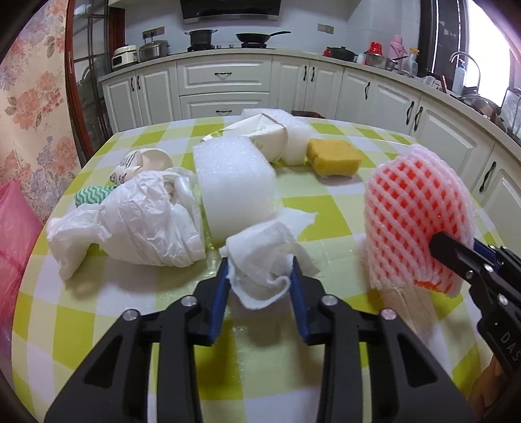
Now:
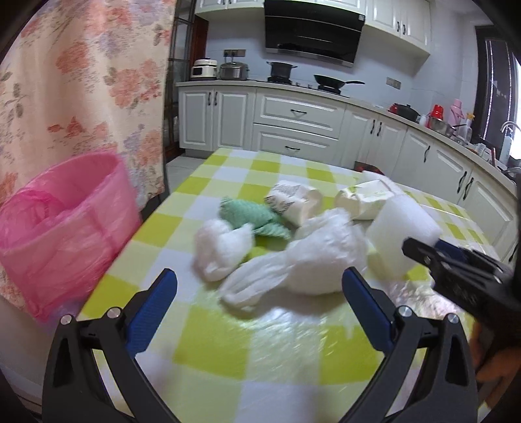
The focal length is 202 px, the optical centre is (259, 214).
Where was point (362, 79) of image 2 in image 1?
[287, 29]
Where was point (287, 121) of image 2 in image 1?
[213, 86]
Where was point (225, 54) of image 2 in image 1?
[144, 36]
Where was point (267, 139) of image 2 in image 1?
[196, 108]
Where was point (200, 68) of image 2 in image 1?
[120, 57]
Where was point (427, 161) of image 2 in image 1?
[368, 97]
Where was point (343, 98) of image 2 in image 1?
[268, 50]
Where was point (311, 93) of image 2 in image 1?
[233, 52]
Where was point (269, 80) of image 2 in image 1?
[189, 50]
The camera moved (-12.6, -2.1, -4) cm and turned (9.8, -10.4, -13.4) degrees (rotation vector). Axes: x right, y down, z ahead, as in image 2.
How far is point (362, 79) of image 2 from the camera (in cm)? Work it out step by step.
Same point in image 1: (287, 29)
Lens distortion: too large to triangulate
Depth: about 154.1 cm
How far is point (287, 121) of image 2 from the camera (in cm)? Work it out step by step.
Same point in image 1: (213, 86)
Lens distortion: too large to triangulate
Depth: about 153.9 cm
